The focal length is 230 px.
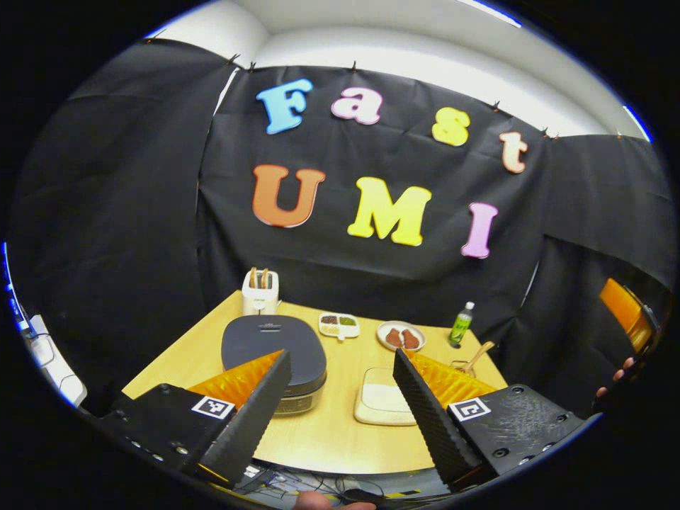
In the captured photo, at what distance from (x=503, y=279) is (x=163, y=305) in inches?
61.42

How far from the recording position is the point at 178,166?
68.6 cm

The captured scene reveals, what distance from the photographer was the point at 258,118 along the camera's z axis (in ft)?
2.651

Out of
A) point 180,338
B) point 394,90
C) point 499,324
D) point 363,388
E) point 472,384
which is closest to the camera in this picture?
point 472,384

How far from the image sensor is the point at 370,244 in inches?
38.30

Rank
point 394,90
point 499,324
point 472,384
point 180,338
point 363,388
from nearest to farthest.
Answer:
1. point 472,384
2. point 363,388
3. point 180,338
4. point 394,90
5. point 499,324

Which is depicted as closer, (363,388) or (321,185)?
(363,388)

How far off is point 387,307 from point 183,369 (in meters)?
0.884

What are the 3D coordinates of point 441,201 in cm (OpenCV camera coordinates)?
(44.2, -26.8, 89.3)

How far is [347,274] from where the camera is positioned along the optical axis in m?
0.997

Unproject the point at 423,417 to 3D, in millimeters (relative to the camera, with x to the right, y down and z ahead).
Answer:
(38, 87, 74)

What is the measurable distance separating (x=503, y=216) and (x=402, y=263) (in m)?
0.536

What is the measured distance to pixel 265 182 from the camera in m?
0.899

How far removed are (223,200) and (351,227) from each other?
599mm

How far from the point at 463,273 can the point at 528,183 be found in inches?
23.63

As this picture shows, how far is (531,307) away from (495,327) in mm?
220

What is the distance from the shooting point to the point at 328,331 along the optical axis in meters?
0.744

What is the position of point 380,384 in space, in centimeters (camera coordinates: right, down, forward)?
(8.8, 33.5, 43.3)

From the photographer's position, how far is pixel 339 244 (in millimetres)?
976

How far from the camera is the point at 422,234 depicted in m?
0.942

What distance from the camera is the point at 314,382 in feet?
1.107
